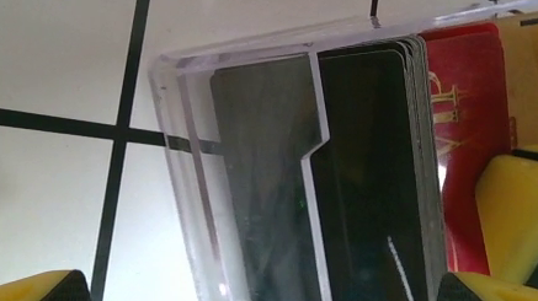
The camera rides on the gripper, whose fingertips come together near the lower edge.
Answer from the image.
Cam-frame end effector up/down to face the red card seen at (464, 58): Up.
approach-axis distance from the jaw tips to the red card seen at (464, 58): 62 mm.
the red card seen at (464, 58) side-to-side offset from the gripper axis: Right 57 mm.
